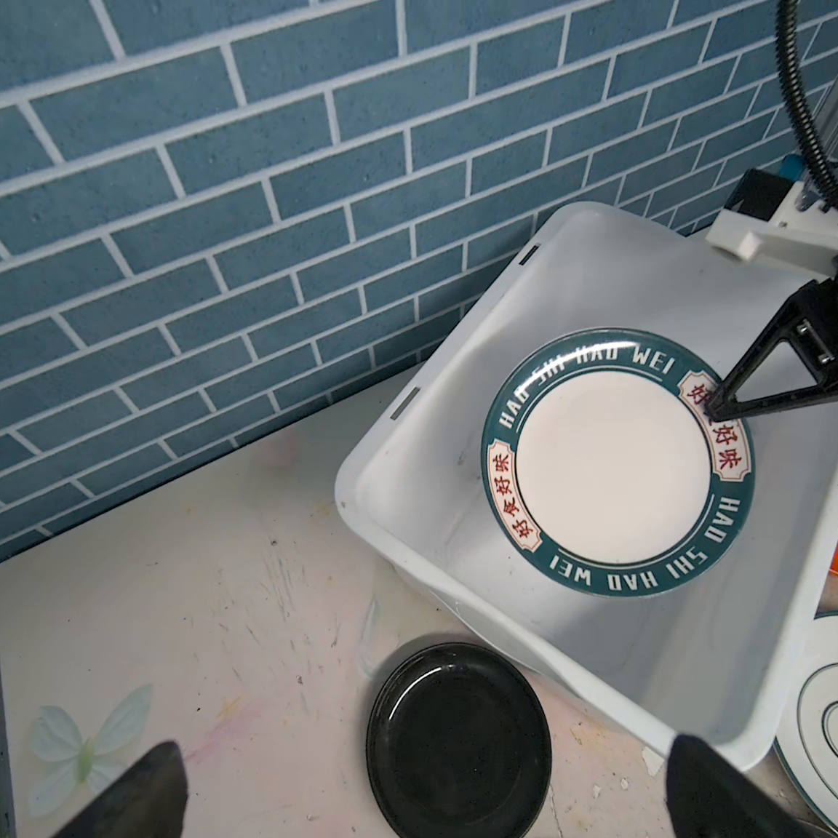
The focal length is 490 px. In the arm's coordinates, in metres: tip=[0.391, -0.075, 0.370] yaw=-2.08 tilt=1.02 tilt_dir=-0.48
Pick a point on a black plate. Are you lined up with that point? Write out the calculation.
Black plate: at (458, 750)
Where the gripper would land if it went straight down: (435, 795)
Error right in the image ≈ 0.020 m
Error up in the image ≈ 0.030 m
Image right, in the arm's axes = (cos(yaw), sin(yaw)) = (cos(-2.08), sin(-2.08)) = (-0.487, -0.873)
Image up, in the arm's axes = (-sin(yaw), cos(yaw)) = (0.873, -0.487)
Move = error right × image right + error up × image up = 0.020 × (-0.487, -0.873) + 0.030 × (0.873, -0.487) = (0.016, -0.032) m
New position = tip + move = (0.391, -0.075) + (0.016, -0.032) = (0.407, -0.107) m
Distance to move = √(0.016² + (-0.032)²) = 0.036 m
Lined up (within 0.02 m)? 0.036 ≥ 0.02, so no
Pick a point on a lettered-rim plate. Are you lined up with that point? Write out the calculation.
Lettered-rim plate: at (623, 350)
Where the gripper would land if it went straight down: (435, 795)
Error right in the image ≈ 0.143 m
Error up in the image ≈ 0.252 m
Image right, in the arm's axes = (cos(yaw), sin(yaw)) = (cos(-2.08), sin(-2.08)) = (-0.487, -0.873)
Image up, in the arm's axes = (-sin(yaw), cos(yaw)) = (0.873, -0.487)
Move = error right × image right + error up × image up = 0.143 × (-0.487, -0.873) + 0.252 × (0.873, -0.487) = (0.150, -0.248) m
New position = tip + move = (0.391, -0.075) + (0.150, -0.248) = (0.541, -0.323) m
Distance to move = √(0.150² + (-0.248)²) = 0.290 m
Lined up (within 0.02 m)? 0.290 ≥ 0.02, so no
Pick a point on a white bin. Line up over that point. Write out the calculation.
White bin: at (681, 662)
Where the gripper would land if it went straight down: (435, 795)
Error right in the image ≈ 0.208 m
Error up in the image ≈ 0.086 m
Image right, in the arm's axes = (cos(yaw), sin(yaw)) = (cos(-2.08), sin(-2.08)) = (-0.487, -0.873)
Image up, in the arm's axes = (-sin(yaw), cos(yaw)) = (0.873, -0.487)
Move = error right × image right + error up × image up = 0.208 × (-0.487, -0.873) + 0.086 × (0.873, -0.487) = (-0.026, -0.223) m
New position = tip + move = (0.391, -0.075) + (-0.026, -0.223) = (0.365, -0.298) m
Distance to move = √((-0.026)² + (-0.223)²) = 0.225 m
Already lined up (within 0.02 m)? 0.225 ≥ 0.02, so no
